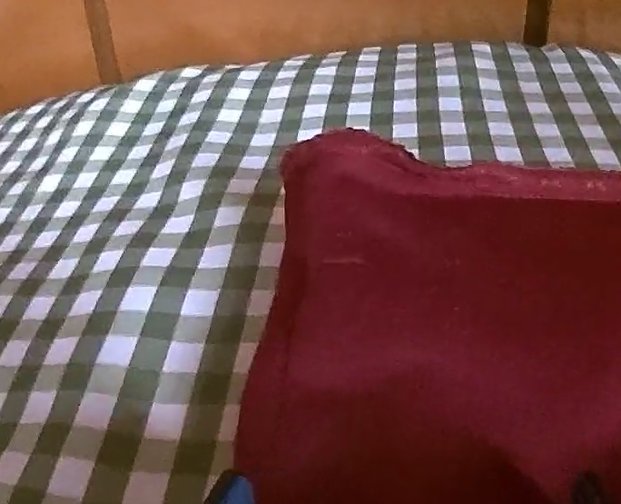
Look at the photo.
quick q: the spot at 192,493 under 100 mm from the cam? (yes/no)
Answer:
no
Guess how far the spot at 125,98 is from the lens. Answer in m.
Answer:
It's about 0.396 m away.
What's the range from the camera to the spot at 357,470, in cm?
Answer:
12.9 cm.
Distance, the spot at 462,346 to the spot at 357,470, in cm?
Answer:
Straight line: 4.8 cm.
